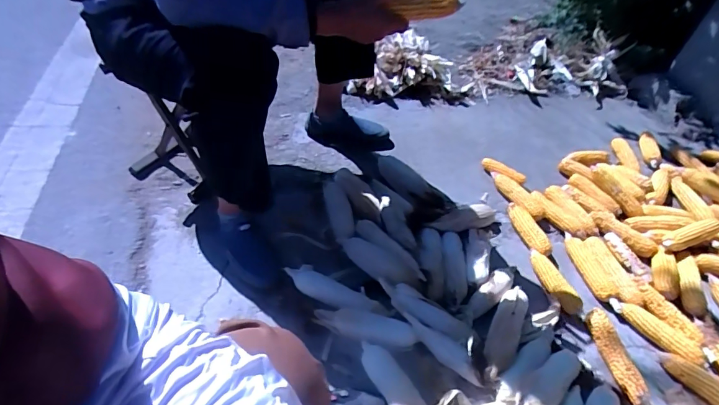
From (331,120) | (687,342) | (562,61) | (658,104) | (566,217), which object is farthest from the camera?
(562,61)

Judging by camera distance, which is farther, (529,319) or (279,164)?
(279,164)

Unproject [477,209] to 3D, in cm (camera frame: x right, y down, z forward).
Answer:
(31.8, 1.9, 112.1)

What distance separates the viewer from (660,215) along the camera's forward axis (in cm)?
120.5

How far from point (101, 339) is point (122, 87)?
1.32 meters

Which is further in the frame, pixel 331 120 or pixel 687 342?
pixel 331 120

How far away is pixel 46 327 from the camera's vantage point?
20.5 cm

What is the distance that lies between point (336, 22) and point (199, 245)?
0.59 meters

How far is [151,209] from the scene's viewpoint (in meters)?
1.05

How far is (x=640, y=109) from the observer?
172.6cm

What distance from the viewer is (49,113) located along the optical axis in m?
1.28

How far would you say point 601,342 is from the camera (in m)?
0.89

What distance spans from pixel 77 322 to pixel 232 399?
3.84 inches

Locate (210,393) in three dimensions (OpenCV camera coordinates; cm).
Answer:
(-9.0, 11.6, 25.3)

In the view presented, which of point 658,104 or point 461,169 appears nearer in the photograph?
point 461,169

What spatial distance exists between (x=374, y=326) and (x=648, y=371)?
600mm

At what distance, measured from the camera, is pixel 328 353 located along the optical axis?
836 millimetres

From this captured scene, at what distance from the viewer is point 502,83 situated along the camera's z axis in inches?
69.23

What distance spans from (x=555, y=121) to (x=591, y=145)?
6.29 inches

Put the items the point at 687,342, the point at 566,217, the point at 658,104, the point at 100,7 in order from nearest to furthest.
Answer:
the point at 100,7, the point at 687,342, the point at 566,217, the point at 658,104

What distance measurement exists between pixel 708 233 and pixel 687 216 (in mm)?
104

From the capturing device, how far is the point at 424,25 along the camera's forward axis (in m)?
2.17

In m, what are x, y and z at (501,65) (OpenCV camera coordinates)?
(0.637, -0.615, 1.875)
